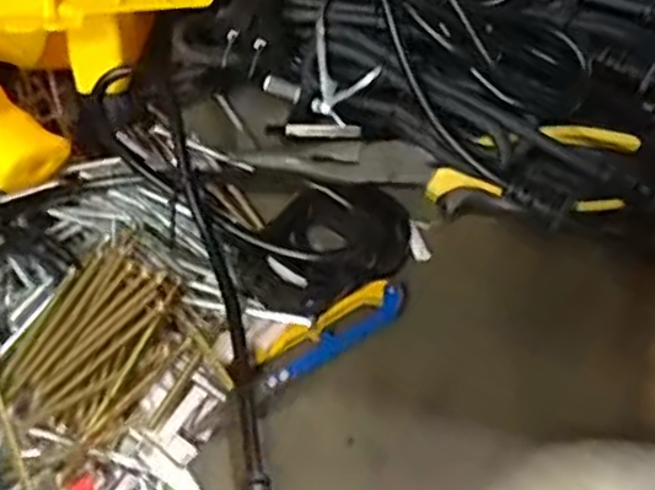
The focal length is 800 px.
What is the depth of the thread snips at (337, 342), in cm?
32.2
